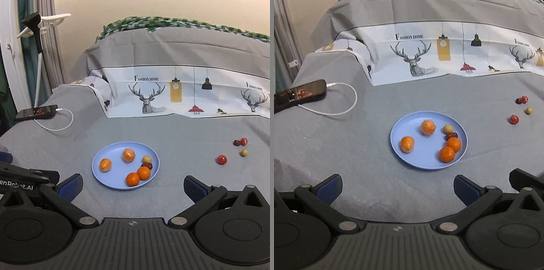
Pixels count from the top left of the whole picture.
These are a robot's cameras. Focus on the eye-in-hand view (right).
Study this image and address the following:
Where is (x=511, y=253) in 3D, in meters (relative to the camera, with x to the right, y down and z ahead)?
(0.036, 0.040, 0.040)

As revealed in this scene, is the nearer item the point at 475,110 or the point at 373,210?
the point at 373,210

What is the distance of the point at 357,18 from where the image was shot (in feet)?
1.902

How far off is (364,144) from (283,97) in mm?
226

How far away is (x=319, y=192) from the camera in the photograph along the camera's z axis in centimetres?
9.3

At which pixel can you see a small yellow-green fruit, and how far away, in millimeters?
(448, 128), 450 millimeters

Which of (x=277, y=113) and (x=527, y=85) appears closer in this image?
(x=277, y=113)

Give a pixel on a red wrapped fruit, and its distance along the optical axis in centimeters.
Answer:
(513, 119), 47.3 centimeters

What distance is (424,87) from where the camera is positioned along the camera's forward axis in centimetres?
62.1

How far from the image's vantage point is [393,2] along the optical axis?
575 mm

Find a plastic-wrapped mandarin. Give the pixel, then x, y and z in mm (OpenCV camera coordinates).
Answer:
(428, 126), at (50, -21, 437)

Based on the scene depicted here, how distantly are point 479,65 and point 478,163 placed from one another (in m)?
0.544

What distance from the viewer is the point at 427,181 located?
1.198 feet

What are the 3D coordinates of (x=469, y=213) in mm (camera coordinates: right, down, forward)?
(28, 36, 69)

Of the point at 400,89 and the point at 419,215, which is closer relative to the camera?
the point at 419,215

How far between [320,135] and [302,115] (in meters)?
0.063

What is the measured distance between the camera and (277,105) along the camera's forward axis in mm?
291

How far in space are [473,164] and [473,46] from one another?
591 mm

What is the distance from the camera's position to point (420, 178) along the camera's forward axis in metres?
0.367

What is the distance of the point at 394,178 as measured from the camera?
359 millimetres

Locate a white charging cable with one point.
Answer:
(338, 114)
